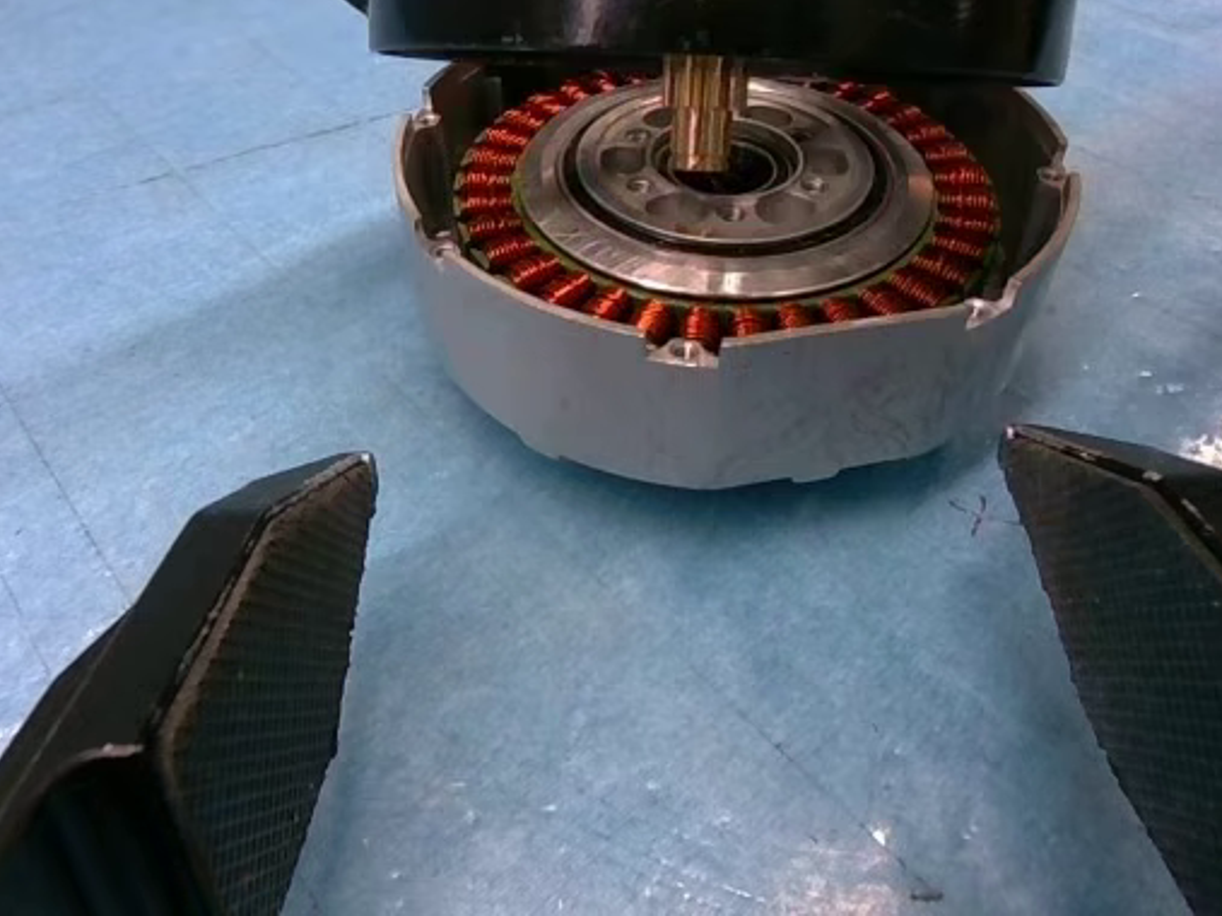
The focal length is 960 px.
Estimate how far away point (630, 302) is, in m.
0.12
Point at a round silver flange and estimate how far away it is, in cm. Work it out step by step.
Position in the image: (825, 198)
Edge pixels: (519, 190), (931, 190)
Apparent span = 931 − 519 = 412 px
True span ≈ 5.8 cm
Depth = focal length × true span ÷ apparent span = 960 × 5.8 ÷ 412 = 13.5 cm
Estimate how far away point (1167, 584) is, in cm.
7.4
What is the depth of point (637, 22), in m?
0.09
